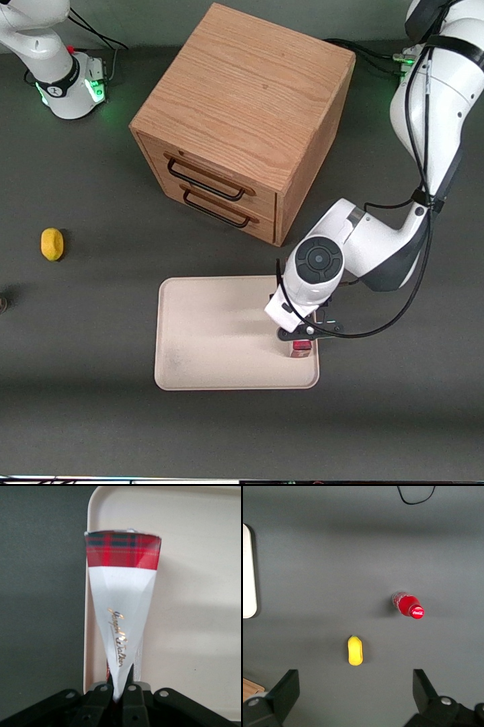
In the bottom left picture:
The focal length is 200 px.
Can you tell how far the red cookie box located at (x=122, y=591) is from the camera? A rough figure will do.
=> 0.12 m
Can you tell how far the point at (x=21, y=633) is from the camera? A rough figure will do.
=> 0.24 m
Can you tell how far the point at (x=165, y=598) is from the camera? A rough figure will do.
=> 0.22 m
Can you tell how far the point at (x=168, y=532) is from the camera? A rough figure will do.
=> 0.21 m
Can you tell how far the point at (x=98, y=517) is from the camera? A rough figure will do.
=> 0.21 m
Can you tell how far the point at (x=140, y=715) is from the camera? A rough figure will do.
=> 0.08 m
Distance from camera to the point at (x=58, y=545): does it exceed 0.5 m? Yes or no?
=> No
